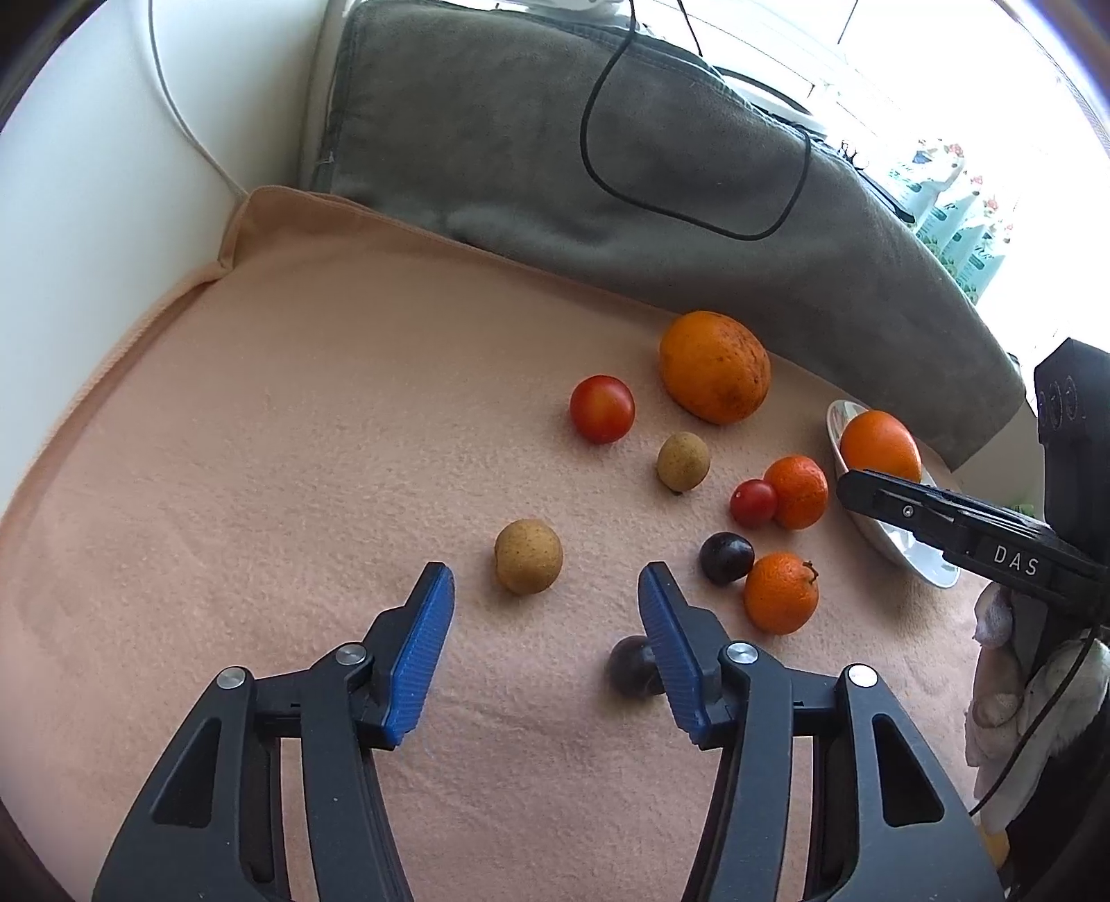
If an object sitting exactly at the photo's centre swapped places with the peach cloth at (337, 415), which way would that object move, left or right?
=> Left.
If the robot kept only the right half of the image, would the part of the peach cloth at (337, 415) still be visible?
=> No.
